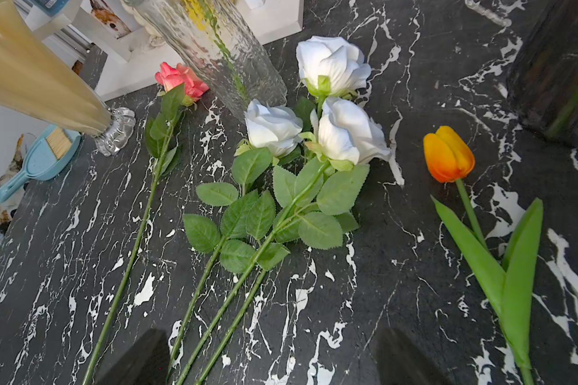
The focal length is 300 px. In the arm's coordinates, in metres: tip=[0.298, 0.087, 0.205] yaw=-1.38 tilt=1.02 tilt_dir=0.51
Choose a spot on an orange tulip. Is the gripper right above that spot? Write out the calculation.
Orange tulip: pixel (449, 154)
Spot straight below the gripper: (378, 342)
Error right in the image ≈ 0.081 m
Error up in the image ≈ 0.129 m
Image right, in the arm's axes = (cos(yaw), sin(yaw)) = (cos(-1.38), sin(-1.38)) = (0.190, -0.982)
Image up, in the arm's axes = (-sin(yaw), cos(yaw)) = (0.982, 0.190)
Move = error right · image right + error up · image up = 0.081 · (0.190, -0.982) + 0.129 · (0.982, 0.190) = (0.142, -0.055) m
Goal = tip + move = (0.298, 0.087) + (0.142, -0.055) = (0.440, 0.032) m
Distance to move = √(0.142² + (-0.055)²) = 0.152 m
Lined up (within 0.02 m)? 0.152 ≥ 0.02, so no
